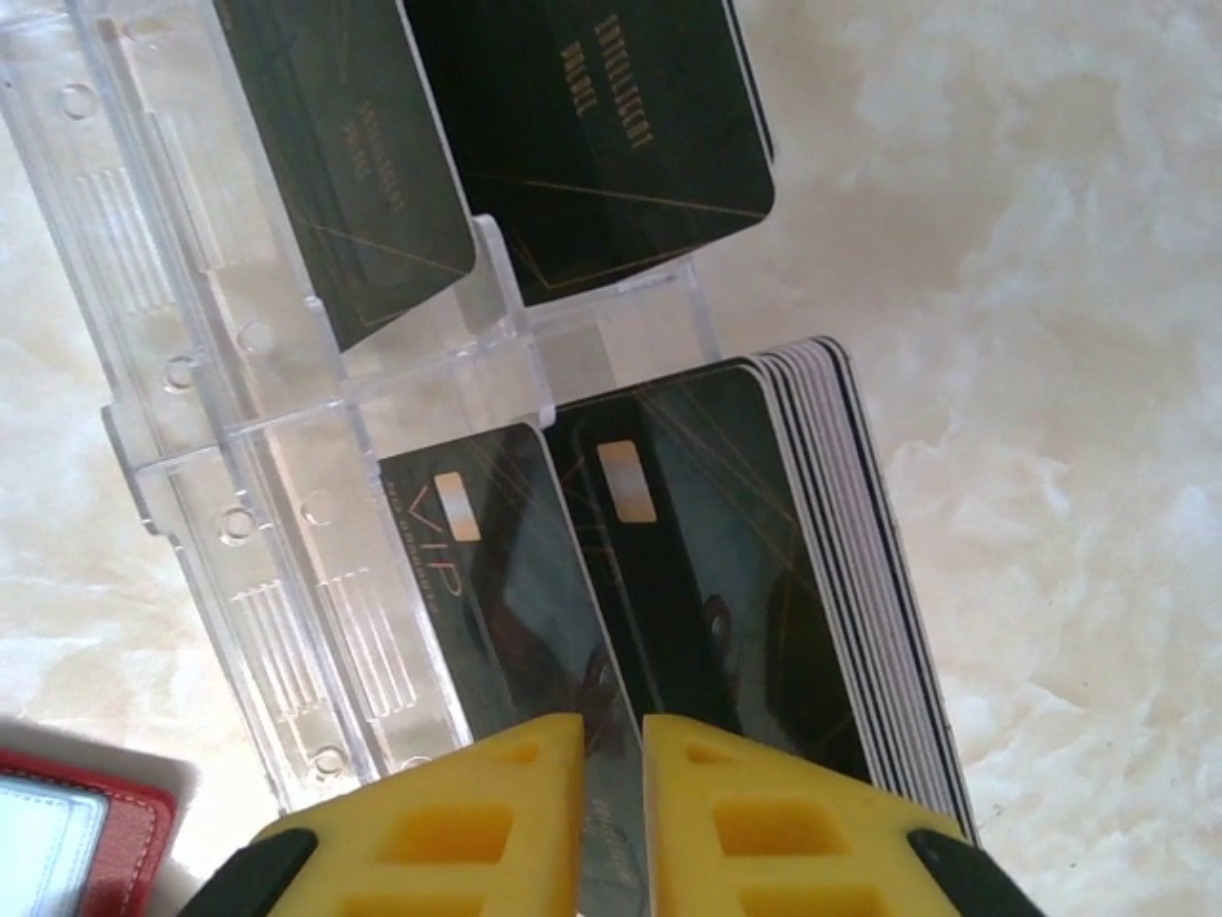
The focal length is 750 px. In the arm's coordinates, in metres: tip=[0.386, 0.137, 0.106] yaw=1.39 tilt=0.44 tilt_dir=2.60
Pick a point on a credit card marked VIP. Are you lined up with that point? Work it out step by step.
Credit card marked VIP: at (487, 574)
Where the gripper would land: (602, 717)
Error right in the picture ≈ -0.016 m
Error up in the picture ≈ 0.018 m
Picture right, in the arm's axes = (cos(yaw), sin(yaw)) = (cos(1.39), sin(1.39)) = (0.180, 0.984)
Picture up, in the arm's axes = (-sin(yaw), cos(yaw)) = (-0.984, 0.180)
Move = error right * picture right + error up * picture up = -0.016 * (0.180, 0.984) + 0.018 * (-0.984, 0.180) = (-0.021, -0.013) m
New position = tip + move = (0.386, 0.137) + (-0.021, -0.013) = (0.365, 0.124) m
Length of the move = sqrt((-0.021)^2 + (-0.013)^2) = 0.025 m
Lined up (within 0.02 m)? 0.025 >= 0.02, so no
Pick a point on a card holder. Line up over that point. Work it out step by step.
Card holder: at (77, 841)
Where the gripper would land: (602, 717)
Error right in the picture ≈ -0.108 m
Error up in the picture ≈ -0.051 m
Picture right, in the arm's axes = (cos(yaw), sin(yaw)) = (cos(1.39), sin(1.39)) = (0.180, 0.984)
Picture up, in the arm's axes = (-sin(yaw), cos(yaw)) = (-0.984, 0.180)
Move = error right * picture right + error up * picture up = -0.108 * (0.180, 0.984) + (-0.051) * (-0.984, 0.180) = (0.031, -0.115) m
New position = tip + move = (0.386, 0.137) + (0.031, -0.115) = (0.417, 0.022) m
Length of the move = sqrt(0.031^2 + (-0.115)^2) = 0.119 m
Already lined up (within 0.02 m)? 0.119 >= 0.02, so no
